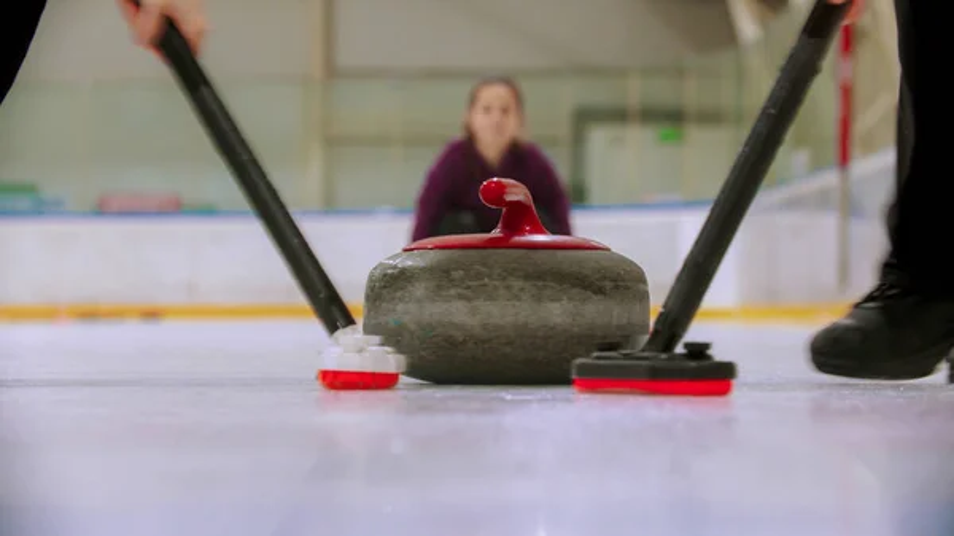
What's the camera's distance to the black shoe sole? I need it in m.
1.96
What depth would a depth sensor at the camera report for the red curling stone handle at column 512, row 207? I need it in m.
1.96
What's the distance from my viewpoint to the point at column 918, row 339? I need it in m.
1.95
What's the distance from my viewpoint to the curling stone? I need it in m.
1.89
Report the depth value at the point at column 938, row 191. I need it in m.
1.97
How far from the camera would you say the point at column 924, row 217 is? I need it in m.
1.98
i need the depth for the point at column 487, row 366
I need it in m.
1.93
